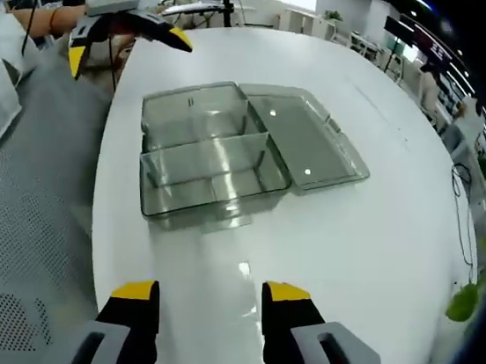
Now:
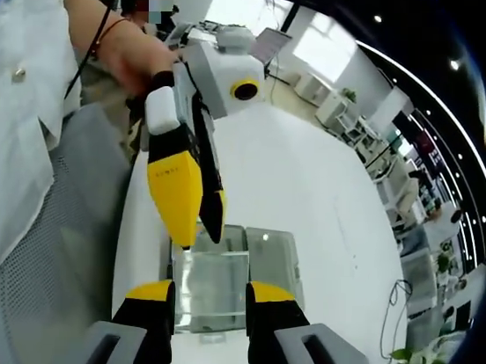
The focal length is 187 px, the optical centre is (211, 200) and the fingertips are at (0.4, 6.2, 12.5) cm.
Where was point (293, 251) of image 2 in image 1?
[317, 105]
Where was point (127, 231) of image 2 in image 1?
[104, 148]
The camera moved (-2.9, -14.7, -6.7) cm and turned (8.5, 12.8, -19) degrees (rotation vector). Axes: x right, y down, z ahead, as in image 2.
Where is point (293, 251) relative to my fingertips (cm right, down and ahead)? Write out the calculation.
Same point in image 1: (317, 105)
Lens distortion: too large to triangulate
Estimated depth ≈ 32.0 cm
Right of the camera ≈ 15.6 cm
Down from the camera ≈ 9.6 cm
Offset = (right, down, depth) - fingertips = (15.6, 9.6, 32.0) - (0.4, 6.2, 12.5) = (15.2, 3.4, 19.5) cm
Would the fingertips close on that exact spot? no
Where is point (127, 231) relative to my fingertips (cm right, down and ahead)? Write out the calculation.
Same point in image 1: (104, 148)
Lens distortion: too large to triangulate
Estimated depth ≈ 27.1 cm
Right of the camera ≈ -13.3 cm
Down from the camera ≈ 5.0 cm
Offset = (right, down, depth) - fingertips = (-13.3, 5.0, 27.1) - (0.4, 6.2, 12.5) = (-13.7, -1.2, 14.6) cm
Would the fingertips close on that exact spot? no
